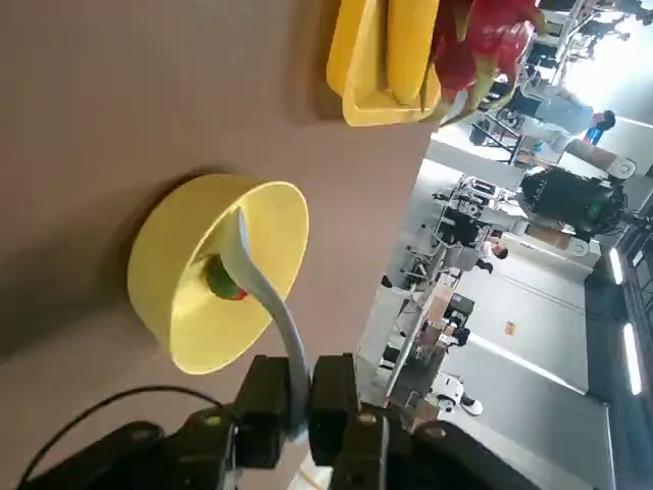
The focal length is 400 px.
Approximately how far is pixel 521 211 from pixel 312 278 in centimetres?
204.0

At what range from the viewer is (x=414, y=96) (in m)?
0.369

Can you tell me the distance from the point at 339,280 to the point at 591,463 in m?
5.691

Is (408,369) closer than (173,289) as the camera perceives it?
No

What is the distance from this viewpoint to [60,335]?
18.5 cm

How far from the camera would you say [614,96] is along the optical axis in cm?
507.1

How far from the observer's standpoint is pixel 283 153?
287 mm

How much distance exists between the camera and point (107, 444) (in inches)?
3.49

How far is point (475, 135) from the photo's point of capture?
5431mm

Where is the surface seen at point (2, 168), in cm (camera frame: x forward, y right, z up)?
(13.6, -11.3, 2.8)

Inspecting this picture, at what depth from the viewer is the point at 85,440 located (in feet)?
0.749

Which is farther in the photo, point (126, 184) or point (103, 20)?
point (126, 184)

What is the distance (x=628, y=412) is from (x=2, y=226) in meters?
6.209

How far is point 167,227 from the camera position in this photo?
0.612 ft

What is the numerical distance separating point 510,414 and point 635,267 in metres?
3.097

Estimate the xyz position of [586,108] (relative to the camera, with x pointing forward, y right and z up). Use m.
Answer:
(4.699, 3.083, 1.689)

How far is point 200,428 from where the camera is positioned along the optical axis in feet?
0.320

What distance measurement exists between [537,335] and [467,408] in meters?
2.355

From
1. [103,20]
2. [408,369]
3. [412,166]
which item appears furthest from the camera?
[408,369]

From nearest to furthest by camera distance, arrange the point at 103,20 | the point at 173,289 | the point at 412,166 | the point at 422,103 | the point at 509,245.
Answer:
the point at 103,20 < the point at 173,289 < the point at 422,103 < the point at 412,166 < the point at 509,245

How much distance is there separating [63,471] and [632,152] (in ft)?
22.369

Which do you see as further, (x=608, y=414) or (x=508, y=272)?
(x=508, y=272)

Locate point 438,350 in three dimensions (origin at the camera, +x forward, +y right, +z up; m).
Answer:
(2.760, 0.760, -0.711)
